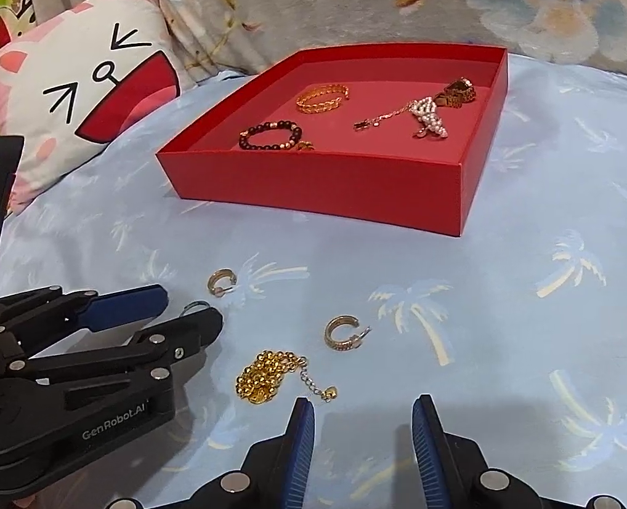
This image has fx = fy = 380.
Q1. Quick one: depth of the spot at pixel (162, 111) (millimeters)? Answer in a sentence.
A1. The distance between the lens and the spot at pixel (162, 111) is 530 millimeters.

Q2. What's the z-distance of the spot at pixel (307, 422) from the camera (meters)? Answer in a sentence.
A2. In camera coordinates, the spot at pixel (307, 422) has a depth of 0.106 meters.

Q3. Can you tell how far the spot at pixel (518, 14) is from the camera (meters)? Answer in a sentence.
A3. Relative to the camera, the spot at pixel (518, 14) sits at a depth of 0.354 meters.

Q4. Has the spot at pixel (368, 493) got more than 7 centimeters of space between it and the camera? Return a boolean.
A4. true

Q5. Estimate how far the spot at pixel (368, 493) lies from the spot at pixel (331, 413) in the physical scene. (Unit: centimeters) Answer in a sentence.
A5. The vector from the spot at pixel (331, 413) to the spot at pixel (368, 493) has a length of 3.8 centimeters.

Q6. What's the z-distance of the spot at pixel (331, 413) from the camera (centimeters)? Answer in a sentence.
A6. The z-distance from the camera to the spot at pixel (331, 413) is 14.5 centimeters.

